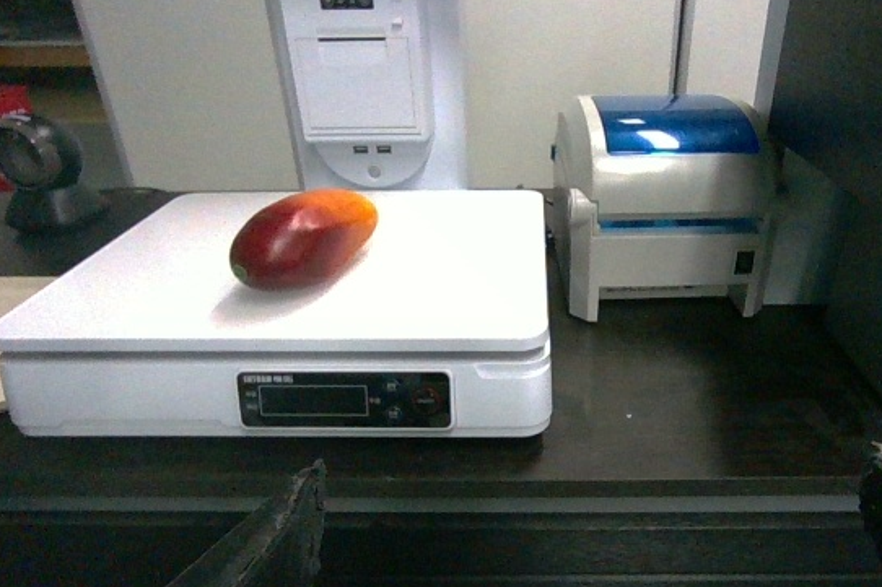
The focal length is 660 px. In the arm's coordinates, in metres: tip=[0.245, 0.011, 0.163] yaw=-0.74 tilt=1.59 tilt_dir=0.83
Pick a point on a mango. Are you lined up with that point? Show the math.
Mango: pixel (303, 238)
Where the gripper would land if it went straight down: below the image
Error right in the image ≈ -0.153 m
Error up in the image ≈ 0.318 m
Image right, in the arm's axes = (cos(yaw), sin(yaw)) = (cos(-0.74), sin(-0.74)) = (0.738, -0.674)
Image up, in the arm's axes = (-sin(yaw), cos(yaw)) = (0.674, 0.738)
Move = error right × image right + error up × image up = -0.153 × (0.738, -0.674) + 0.318 × (0.674, 0.738) = (0.101, 0.338) m
Goal = tip + move = (0.245, 0.011) + (0.101, 0.338) = (0.346, 0.349) m
Distance to move = √(0.101² + 0.338²) = 0.353 m
Lined up (within 0.02 m)? 0.353 ≥ 0.02, so no
